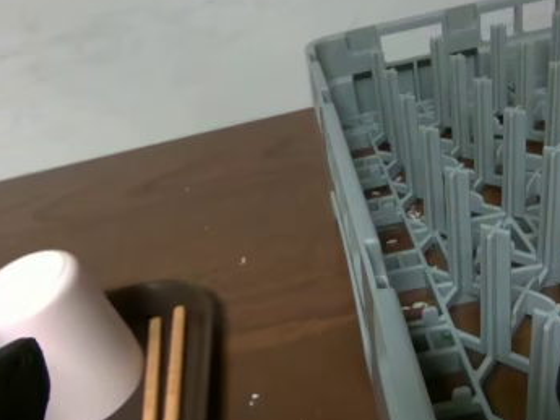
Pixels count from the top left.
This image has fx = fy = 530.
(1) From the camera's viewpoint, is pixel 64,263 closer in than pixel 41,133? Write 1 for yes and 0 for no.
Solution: 1
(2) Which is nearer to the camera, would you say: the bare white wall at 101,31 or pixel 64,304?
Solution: Should be pixel 64,304.
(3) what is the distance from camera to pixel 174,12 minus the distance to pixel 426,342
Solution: Pixel 174,12 sits 26.4cm further back.
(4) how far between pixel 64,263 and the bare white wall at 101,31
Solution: Roughly 34.8cm in a straight line.
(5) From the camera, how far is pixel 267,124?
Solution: Around 60.2cm.
